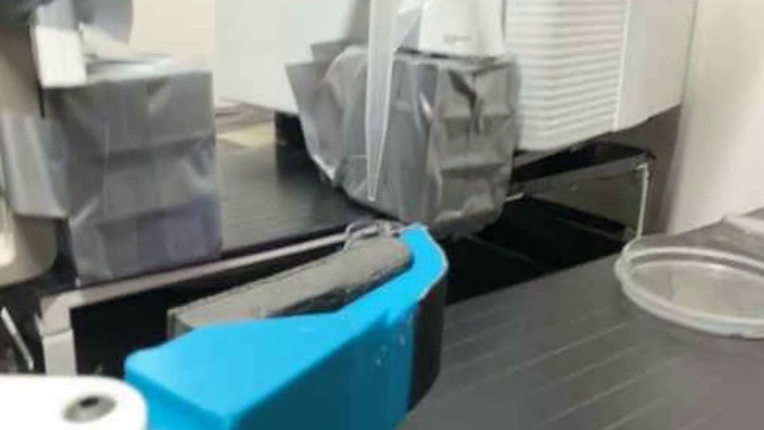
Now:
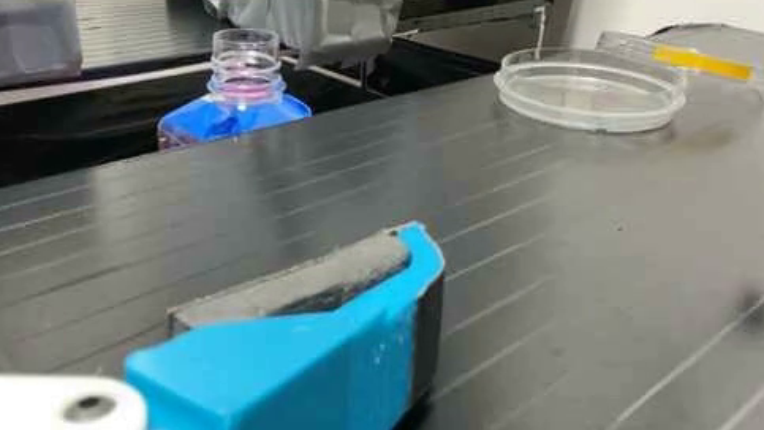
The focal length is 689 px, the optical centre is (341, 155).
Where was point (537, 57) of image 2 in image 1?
[657, 244]
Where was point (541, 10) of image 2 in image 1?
[644, 167]
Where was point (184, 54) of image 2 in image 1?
[307, 231]
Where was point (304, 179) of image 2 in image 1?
[444, 393]
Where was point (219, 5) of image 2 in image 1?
[333, 175]
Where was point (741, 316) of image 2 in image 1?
out of view
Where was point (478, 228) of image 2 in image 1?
out of view
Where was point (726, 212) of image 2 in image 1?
out of view
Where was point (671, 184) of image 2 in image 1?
out of view
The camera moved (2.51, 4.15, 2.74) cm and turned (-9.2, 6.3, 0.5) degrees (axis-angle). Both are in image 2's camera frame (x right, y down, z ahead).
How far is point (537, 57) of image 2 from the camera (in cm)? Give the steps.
Match in image 1: (657, 244)
Lens distortion: small
Without the rotation = (657, 244) rotated by (9.2, -6.3, -0.5) degrees = (568, 129)
Parallax in y = 129 - 57 = 72 px
Pixels from centre = 129 - 155 = -26 px
Depth = (focal length · move down - pixels from centre · move ahead) / parallax = (689 · 4.15 - (-26) · 2.74) / 72 = (2859.35 - (-71.24)) / 72 = 2930.59 / 72 = 40.7 cm
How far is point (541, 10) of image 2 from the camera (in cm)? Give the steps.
Match in image 1: (644, 167)
Lens distortion: small
Without the rotation = (644, 167) rotated by (9.2, -6.3, -0.5) degrees = (559, 55)
Parallax in y = 55 - 10 = 45 px
Pixels from centre = 55 - 155 = -100 px
Depth = (focal length · move down - pixels from centre · move ahead) / parallax = (689 · 4.15 - (-100) · 2.74) / 45 = (2859.35 - (-274)) / 45 = 3133.35 / 45 = 69.6 cm
